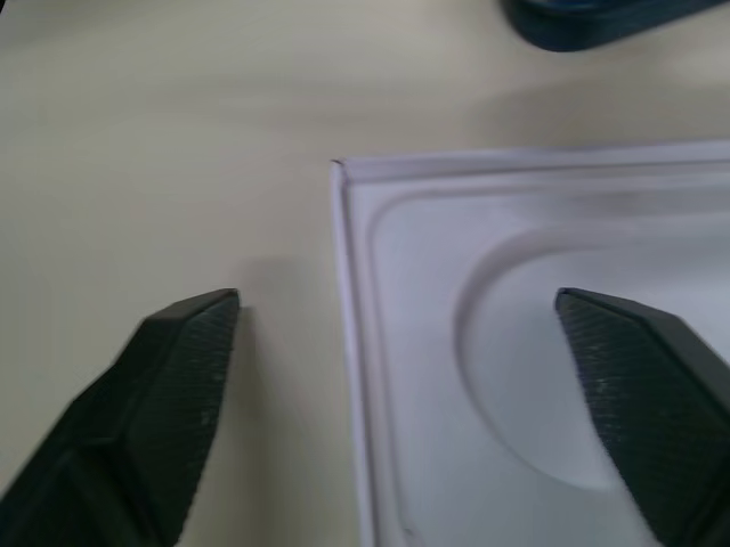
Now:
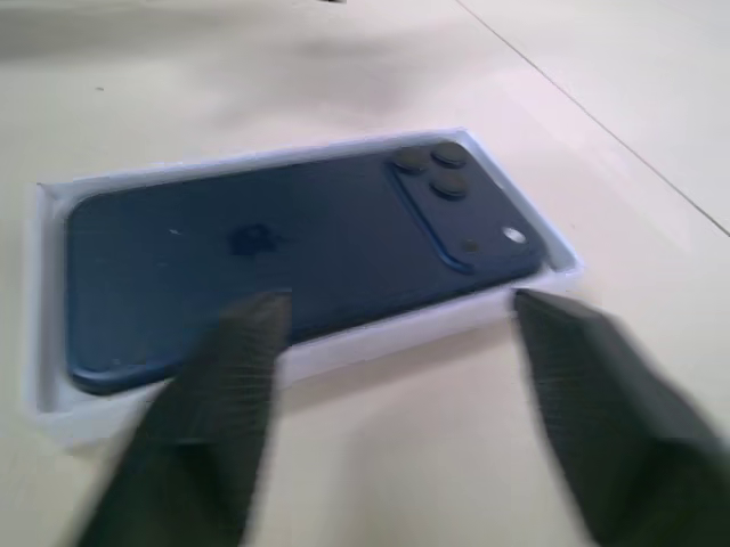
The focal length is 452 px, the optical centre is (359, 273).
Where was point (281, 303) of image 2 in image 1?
on the gripper
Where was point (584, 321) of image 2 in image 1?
on the gripper
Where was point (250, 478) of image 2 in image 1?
on the gripper
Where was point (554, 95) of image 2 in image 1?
out of view
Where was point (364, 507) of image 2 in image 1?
out of view
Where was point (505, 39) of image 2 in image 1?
out of view
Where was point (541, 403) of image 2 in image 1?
on the gripper
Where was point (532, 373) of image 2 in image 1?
on the gripper
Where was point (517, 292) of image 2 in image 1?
on the gripper
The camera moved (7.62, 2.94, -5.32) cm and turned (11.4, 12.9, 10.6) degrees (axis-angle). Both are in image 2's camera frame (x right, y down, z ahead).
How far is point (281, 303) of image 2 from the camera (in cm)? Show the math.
In image 1: it moves with the camera, so can't triangulate
Depth ≈ 9.6 cm
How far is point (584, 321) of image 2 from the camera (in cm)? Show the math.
In image 1: it moves with the camera, so can't triangulate
Depth ≈ 7.5 cm
